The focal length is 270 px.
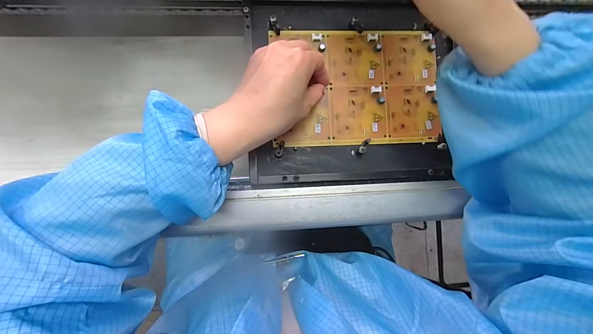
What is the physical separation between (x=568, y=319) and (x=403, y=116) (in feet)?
0.767

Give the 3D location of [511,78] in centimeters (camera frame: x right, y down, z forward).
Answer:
(15.6, -6.4, 19.5)

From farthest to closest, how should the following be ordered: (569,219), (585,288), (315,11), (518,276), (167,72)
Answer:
1. (167,72)
2. (315,11)
3. (518,276)
4. (569,219)
5. (585,288)

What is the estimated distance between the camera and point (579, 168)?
0.669 feet

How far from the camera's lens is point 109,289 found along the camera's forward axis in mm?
204

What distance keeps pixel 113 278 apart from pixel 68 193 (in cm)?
7.2

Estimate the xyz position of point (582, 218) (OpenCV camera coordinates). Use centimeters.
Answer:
(22.4, 4.0, 21.1)

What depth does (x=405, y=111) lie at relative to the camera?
13.40 inches

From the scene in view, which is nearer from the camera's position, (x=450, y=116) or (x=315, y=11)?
(x=450, y=116)

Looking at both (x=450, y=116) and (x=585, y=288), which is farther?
(x=450, y=116)

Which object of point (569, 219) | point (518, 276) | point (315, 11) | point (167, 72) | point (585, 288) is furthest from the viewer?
point (167, 72)

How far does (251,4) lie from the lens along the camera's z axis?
0.330 metres

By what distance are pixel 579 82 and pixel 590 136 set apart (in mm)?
42

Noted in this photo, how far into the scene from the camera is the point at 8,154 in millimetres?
408

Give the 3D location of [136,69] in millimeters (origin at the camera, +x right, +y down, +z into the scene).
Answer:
(-255, -156, 435)

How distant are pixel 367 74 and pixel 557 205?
226 millimetres

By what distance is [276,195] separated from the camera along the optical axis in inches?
12.47

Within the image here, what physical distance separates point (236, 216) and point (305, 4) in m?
0.277

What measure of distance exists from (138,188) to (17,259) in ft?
0.262

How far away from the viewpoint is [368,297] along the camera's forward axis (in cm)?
29.1

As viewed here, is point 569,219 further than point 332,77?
No

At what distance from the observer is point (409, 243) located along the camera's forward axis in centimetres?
110.3

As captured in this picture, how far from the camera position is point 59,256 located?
7.28 inches
